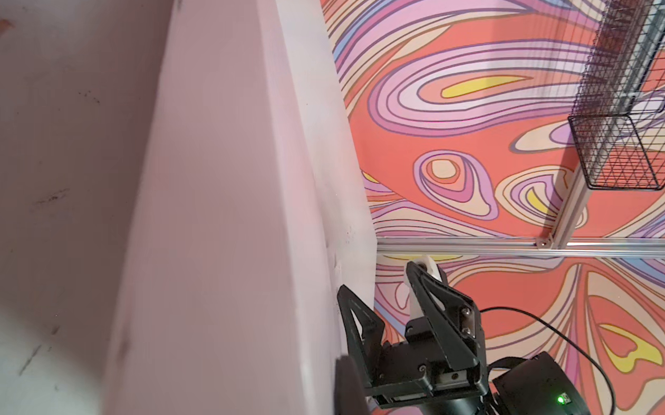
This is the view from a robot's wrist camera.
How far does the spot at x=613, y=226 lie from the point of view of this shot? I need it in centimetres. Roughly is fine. 85cm
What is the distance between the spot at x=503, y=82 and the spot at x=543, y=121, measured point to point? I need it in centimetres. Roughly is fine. 12cm
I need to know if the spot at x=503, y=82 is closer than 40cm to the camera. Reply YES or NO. NO
